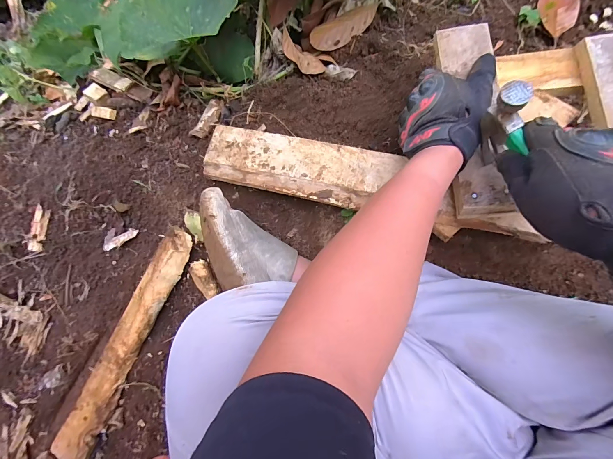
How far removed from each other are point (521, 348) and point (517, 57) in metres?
0.402

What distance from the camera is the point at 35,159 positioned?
2.266 feet

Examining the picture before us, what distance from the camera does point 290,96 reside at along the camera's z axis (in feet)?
1.701

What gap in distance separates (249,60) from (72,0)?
65.3cm

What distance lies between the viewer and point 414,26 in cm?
54.8

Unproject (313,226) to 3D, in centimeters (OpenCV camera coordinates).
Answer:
(1.0, -0.5, 47.8)

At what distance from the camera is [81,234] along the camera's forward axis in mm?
577

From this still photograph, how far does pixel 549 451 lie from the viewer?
1.007ft

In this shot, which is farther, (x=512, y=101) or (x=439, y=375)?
(x=439, y=375)

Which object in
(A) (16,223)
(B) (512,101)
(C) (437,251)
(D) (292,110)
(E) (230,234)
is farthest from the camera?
(A) (16,223)

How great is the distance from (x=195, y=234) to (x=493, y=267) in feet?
1.502

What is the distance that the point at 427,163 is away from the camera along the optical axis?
0.961 ft

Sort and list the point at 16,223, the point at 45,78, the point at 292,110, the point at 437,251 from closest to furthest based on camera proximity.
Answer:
the point at 437,251 < the point at 292,110 < the point at 16,223 < the point at 45,78

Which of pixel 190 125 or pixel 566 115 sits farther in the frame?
pixel 190 125

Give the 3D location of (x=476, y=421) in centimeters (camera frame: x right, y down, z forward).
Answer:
(17.0, 19.2, 30.6)

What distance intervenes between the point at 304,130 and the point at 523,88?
0.312 m

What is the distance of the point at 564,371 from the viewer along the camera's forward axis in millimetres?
285

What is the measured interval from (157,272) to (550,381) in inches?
20.05

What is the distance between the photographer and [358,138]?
482mm

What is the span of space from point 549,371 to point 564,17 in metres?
0.688

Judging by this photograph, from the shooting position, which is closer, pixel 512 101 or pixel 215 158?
pixel 512 101

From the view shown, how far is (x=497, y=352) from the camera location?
315 mm

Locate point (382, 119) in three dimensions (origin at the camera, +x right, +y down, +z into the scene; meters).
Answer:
(0.120, -0.175, 0.479)
